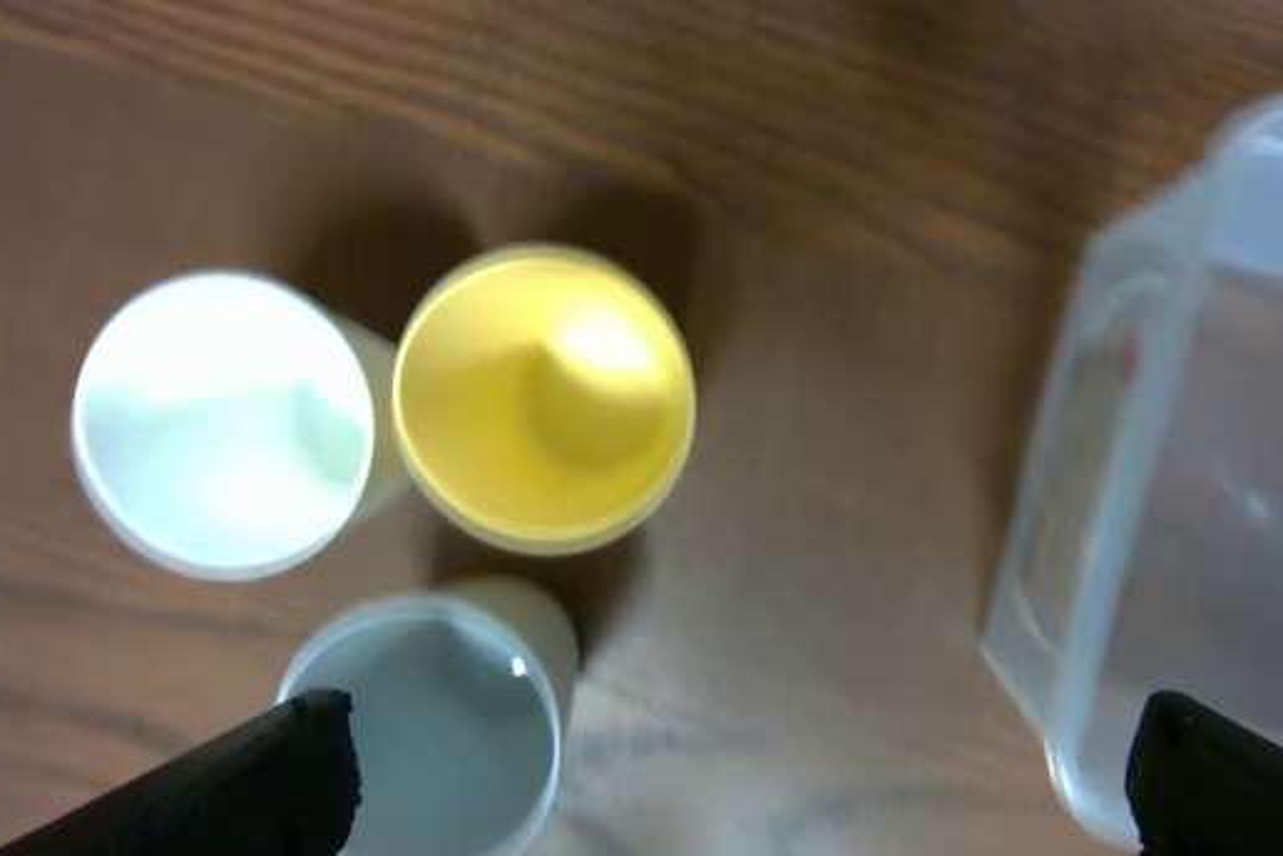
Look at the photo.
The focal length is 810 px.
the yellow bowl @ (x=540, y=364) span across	0.08 meters
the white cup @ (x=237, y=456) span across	0.08 meters
